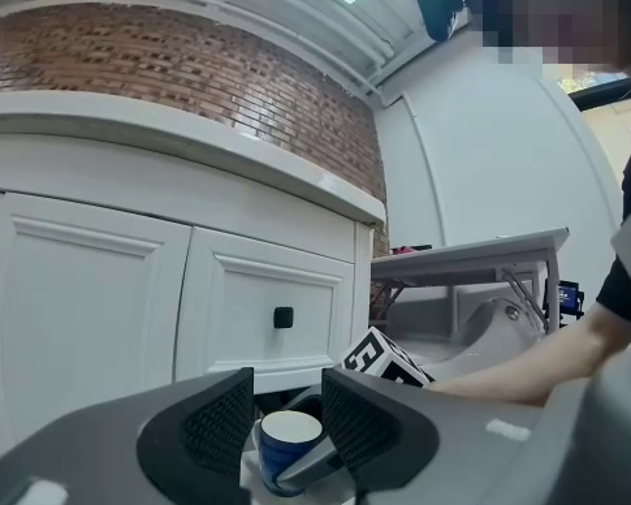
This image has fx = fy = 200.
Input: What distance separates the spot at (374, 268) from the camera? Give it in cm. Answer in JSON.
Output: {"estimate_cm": 74.6}
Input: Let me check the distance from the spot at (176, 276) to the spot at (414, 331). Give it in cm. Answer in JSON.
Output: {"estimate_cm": 107.1}
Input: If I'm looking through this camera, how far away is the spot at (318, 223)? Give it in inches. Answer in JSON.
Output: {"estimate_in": 14.1}
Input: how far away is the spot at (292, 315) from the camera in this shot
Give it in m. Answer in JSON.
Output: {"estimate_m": 0.270}
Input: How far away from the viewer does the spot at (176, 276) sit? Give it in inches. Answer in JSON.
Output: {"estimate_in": 7.8}
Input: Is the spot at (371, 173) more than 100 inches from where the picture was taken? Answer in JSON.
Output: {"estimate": false}
